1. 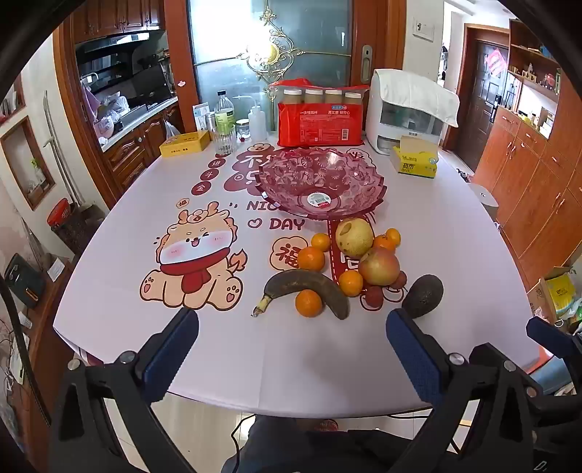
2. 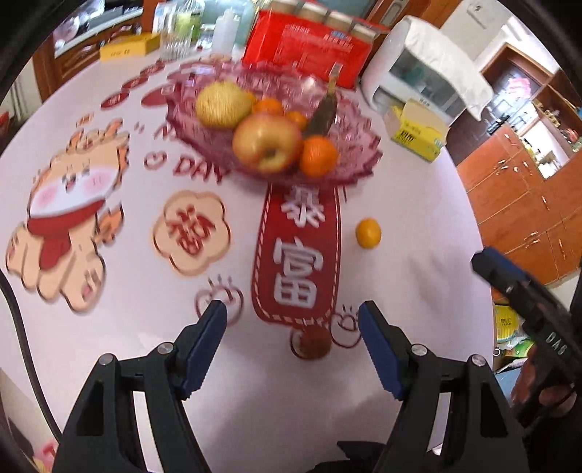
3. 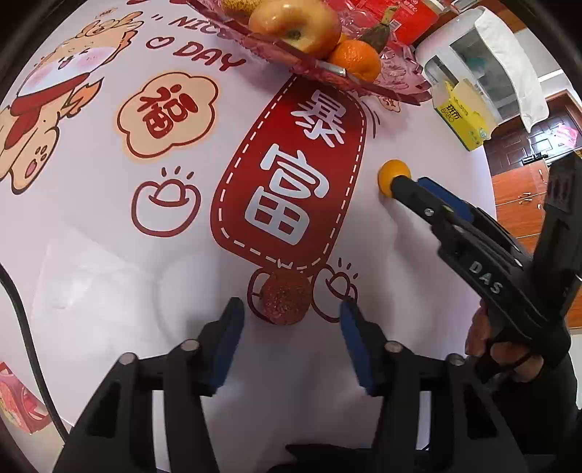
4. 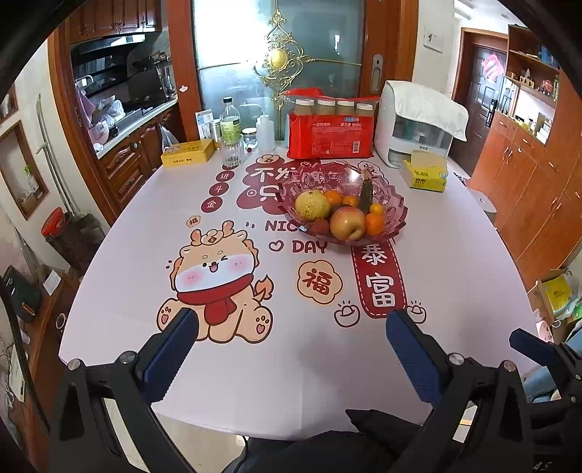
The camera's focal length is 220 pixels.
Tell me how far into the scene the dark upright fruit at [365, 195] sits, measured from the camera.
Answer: 18.6 inches
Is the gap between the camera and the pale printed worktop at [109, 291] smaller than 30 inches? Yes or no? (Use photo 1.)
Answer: yes
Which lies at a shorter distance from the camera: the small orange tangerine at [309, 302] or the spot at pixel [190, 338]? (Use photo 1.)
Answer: the spot at pixel [190, 338]
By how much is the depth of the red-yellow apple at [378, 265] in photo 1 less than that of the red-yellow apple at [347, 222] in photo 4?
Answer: 2.0 inches
